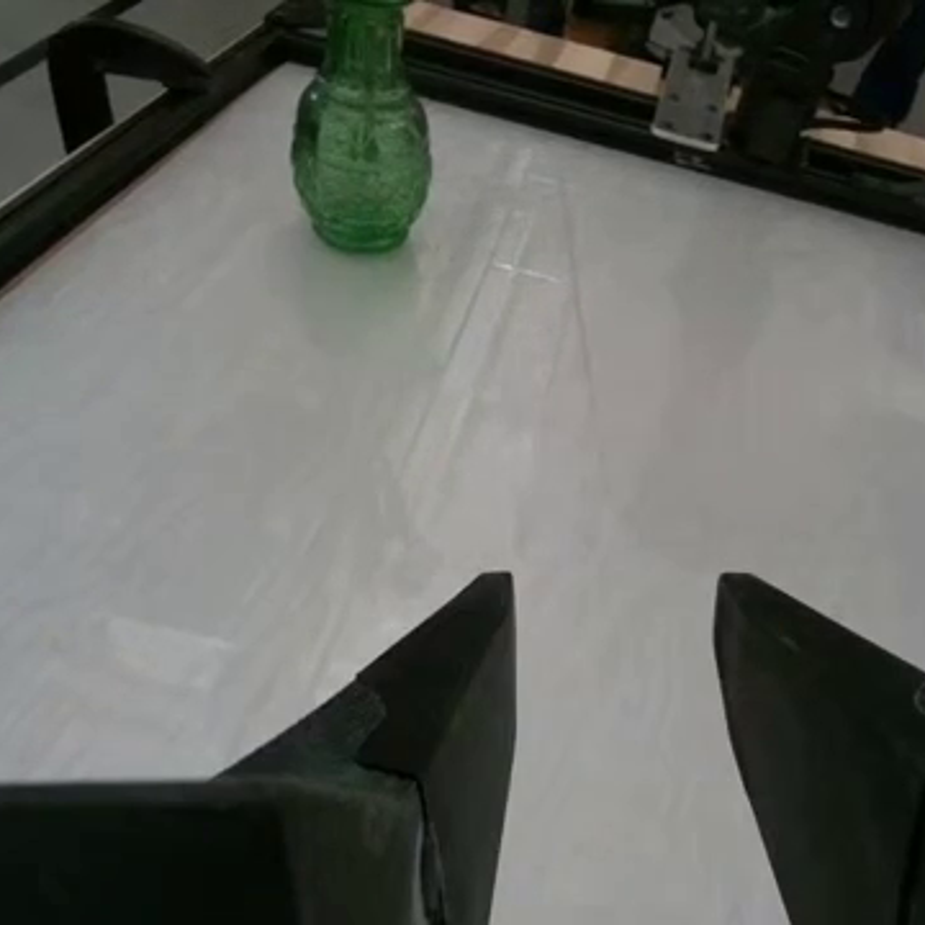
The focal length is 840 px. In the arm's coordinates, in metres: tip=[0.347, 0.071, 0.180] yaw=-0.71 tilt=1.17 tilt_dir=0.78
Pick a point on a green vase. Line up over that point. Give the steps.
Green vase: at (363, 127)
Where the gripper would land: below the image
Error right in the image ≈ -0.083 m
Error up in the image ≈ 0.354 m
Image right, in the arm's axes = (cos(yaw), sin(yaw)) = (cos(-0.71), sin(-0.71)) = (0.758, -0.652)
Image up, in the arm's axes = (-sin(yaw), cos(yaw)) = (0.652, 0.758)
Move = error right × image right + error up × image up = -0.083 × (0.758, -0.652) + 0.354 × (0.652, 0.758) = (0.168, 0.322) m
Goal = tip + move = (0.347, 0.071) + (0.168, 0.322) = (0.515, 0.393) m
Length of the move = √(0.168² + 0.322²) = 0.363 m
Lined up before moving (within 0.02 m)? 0.363 ≥ 0.02, so no
